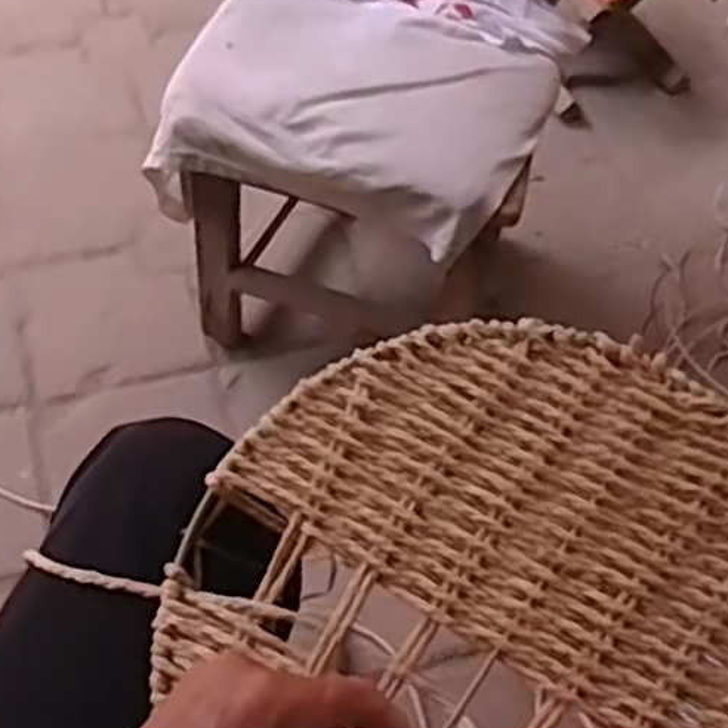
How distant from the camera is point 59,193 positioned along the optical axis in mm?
1336

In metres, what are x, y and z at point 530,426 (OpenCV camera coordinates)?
(0.072, 0.028, 0.435)

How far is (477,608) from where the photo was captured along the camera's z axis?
416mm

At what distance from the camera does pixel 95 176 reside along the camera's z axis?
1.356m

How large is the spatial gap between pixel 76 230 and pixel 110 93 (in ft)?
0.818

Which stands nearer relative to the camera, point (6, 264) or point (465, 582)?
point (465, 582)

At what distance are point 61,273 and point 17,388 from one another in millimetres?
193

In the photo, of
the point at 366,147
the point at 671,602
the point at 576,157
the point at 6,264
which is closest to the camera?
the point at 671,602

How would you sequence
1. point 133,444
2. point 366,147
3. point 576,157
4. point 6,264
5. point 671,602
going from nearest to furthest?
point 671,602 → point 133,444 → point 366,147 → point 6,264 → point 576,157

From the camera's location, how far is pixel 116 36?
156.0 cm

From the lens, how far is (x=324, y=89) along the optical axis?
95.6 cm

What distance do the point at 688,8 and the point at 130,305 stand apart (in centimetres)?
111.6

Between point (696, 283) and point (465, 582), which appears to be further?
point (696, 283)

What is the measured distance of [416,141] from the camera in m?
0.899

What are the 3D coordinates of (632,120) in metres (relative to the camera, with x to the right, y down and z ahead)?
(0.396, -0.356, 1.508)

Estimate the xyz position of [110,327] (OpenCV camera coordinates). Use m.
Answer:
(-0.303, -0.042, 1.209)

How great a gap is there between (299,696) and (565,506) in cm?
14.2

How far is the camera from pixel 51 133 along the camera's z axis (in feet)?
4.596

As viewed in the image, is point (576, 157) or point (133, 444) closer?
point (133, 444)

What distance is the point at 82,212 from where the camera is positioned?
1.322 m

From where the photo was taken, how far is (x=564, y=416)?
43.4cm

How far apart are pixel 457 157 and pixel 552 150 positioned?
0.606 m

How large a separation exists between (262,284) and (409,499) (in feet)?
2.350
